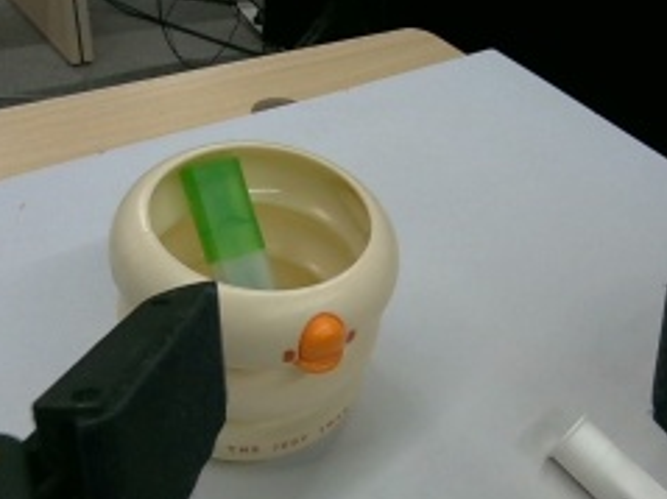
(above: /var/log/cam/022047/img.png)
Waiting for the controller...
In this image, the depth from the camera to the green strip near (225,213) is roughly 23cm.
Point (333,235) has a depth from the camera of 26cm.
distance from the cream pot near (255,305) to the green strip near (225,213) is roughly 6cm
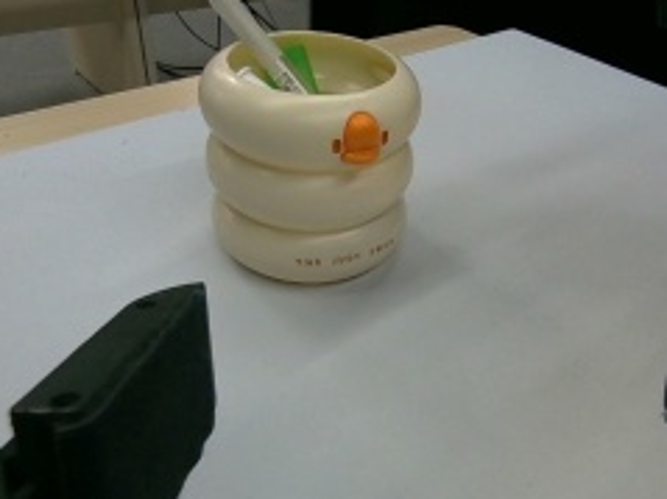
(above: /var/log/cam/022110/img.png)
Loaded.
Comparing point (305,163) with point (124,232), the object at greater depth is point (124,232).
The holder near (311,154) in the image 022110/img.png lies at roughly 25cm from the camera.
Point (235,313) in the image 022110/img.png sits 29cm from the camera.
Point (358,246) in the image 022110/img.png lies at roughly 29cm from the camera.
